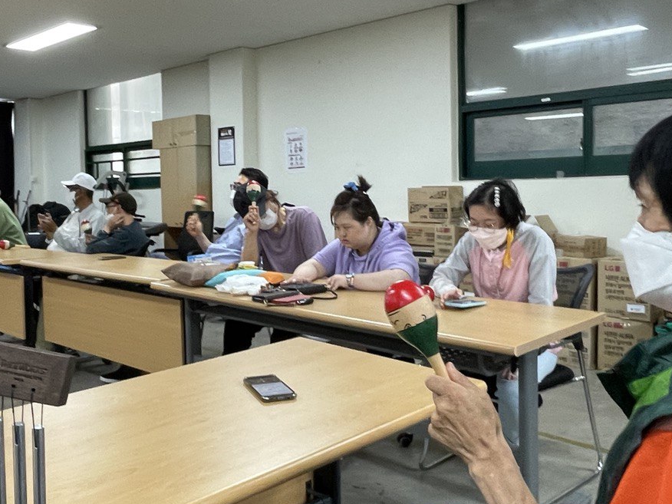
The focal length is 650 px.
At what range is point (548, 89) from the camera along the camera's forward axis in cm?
478

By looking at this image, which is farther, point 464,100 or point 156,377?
point 464,100

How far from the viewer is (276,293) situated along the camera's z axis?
267cm

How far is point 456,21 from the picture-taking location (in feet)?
16.6

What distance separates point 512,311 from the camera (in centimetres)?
243

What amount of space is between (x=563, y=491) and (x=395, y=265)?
108 cm

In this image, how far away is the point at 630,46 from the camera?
4384mm

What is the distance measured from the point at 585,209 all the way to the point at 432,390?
398 cm

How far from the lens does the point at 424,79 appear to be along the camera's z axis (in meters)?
5.21

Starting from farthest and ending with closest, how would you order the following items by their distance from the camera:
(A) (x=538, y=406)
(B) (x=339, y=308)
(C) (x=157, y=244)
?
(C) (x=157, y=244) → (B) (x=339, y=308) → (A) (x=538, y=406)

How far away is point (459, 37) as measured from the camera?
510 cm

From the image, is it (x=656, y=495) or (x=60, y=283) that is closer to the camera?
(x=656, y=495)

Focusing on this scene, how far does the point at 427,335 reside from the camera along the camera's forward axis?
3.07 ft

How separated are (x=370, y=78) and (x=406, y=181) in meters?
0.96

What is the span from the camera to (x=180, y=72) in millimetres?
7128

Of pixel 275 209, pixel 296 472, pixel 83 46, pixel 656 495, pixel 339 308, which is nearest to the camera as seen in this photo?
pixel 656 495

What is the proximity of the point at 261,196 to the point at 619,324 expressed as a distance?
7.69 ft

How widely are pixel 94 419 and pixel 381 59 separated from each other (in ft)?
15.3

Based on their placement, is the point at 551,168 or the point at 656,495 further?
the point at 551,168

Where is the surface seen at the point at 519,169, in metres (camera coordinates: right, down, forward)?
(1.37, -0.62, 4.98)

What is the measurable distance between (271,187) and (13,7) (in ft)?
9.12

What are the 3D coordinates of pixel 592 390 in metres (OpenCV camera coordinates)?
(1.48, 0.80, 3.96)

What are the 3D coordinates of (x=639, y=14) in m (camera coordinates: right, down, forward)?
(1.97, -1.55, 4.33)
